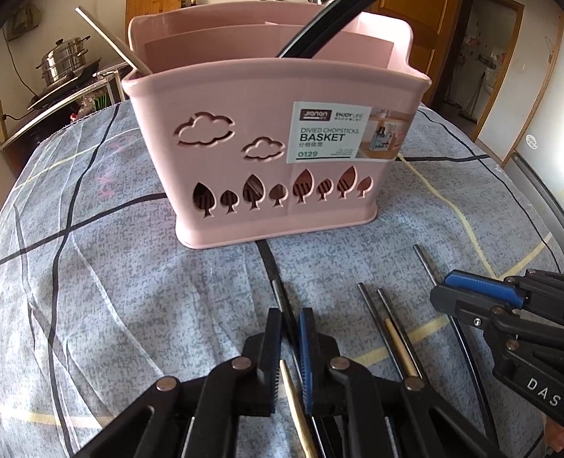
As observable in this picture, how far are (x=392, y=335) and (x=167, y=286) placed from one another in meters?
0.13

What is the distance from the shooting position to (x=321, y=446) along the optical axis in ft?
0.26

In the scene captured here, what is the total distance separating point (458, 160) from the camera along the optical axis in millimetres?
245

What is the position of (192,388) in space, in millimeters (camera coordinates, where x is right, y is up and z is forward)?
(-31, -53, 66)

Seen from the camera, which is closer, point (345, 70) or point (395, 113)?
point (345, 70)

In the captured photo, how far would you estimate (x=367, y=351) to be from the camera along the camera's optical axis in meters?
0.11

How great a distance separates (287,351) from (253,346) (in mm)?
30

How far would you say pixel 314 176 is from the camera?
5.18 inches

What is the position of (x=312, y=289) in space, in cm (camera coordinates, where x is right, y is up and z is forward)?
(1.7, -3.4, 13.3)

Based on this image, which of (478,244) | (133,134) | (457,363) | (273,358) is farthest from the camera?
(133,134)

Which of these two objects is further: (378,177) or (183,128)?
(378,177)

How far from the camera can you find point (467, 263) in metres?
0.15

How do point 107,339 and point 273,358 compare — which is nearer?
point 273,358

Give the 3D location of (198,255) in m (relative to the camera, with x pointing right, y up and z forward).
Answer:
(-0.052, -0.016, 0.144)

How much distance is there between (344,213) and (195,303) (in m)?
0.11

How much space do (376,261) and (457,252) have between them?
7.6cm

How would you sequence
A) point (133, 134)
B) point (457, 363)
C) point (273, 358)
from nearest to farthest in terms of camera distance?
point (273, 358) < point (457, 363) < point (133, 134)

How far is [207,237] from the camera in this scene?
0.15 m

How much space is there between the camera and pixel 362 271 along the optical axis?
142 mm

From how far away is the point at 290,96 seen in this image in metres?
0.09

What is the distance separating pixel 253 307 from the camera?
12.5cm

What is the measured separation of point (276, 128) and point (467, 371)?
0.579 ft

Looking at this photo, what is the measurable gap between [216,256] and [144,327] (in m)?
0.06
